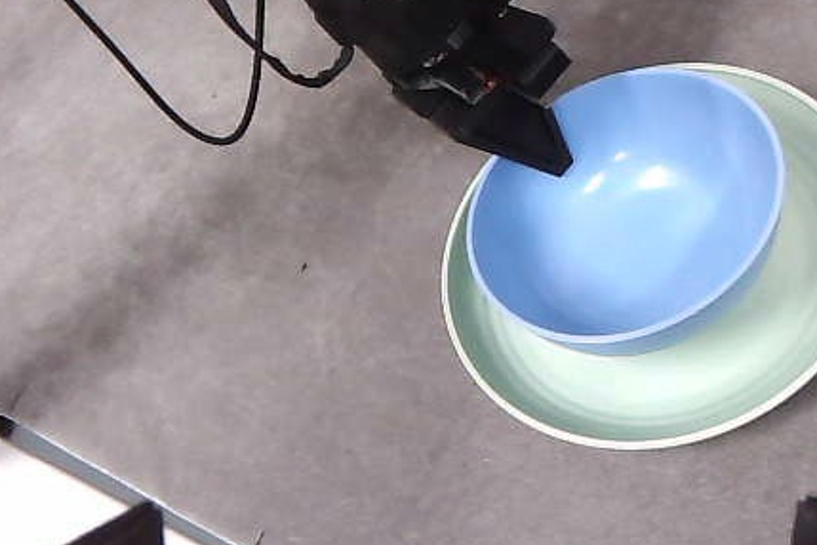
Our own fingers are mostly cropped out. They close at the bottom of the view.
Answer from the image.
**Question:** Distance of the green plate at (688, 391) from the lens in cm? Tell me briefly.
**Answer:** 37.8 centimeters, roughly.

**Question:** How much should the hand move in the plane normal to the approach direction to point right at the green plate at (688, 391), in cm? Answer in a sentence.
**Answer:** The gripper should go 9.2 centimeters to the right and 9.3 centimeters down.

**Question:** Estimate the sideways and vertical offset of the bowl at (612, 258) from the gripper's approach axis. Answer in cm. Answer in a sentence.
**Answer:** Aligning the claw with the bowl at (612, 258) in the gripper frame takes 6.5 centimeters to the right and 4.9 centimeters down.

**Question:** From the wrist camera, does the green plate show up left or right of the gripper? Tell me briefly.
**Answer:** Right, that's it.

